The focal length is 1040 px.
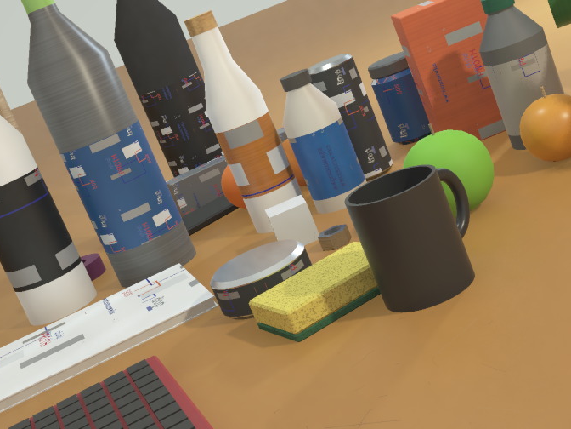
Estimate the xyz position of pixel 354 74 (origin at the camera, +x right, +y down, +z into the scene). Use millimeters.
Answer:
(74, -149, 1100)

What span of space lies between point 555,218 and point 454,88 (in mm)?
325

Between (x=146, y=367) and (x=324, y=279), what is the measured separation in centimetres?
14.8

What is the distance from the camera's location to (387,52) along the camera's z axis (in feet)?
6.695

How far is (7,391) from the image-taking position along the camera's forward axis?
884 millimetres

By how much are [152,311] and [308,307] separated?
0.762 feet

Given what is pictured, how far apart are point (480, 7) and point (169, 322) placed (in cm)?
46.0

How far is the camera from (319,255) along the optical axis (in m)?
0.934

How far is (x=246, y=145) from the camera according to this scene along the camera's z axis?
1.054 meters

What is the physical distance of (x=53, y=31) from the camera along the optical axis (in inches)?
40.78

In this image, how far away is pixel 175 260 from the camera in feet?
3.556

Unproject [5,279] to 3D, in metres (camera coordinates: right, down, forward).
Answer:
(-0.372, 0.086, 1.387)

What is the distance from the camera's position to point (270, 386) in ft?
2.288

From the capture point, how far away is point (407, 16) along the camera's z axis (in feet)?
3.481

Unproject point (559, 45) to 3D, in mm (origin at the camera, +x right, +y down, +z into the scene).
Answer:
(379, -233, 1422)

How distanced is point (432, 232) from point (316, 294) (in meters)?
0.104

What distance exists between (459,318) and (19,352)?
0.477 meters

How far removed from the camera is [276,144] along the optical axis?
106.9cm
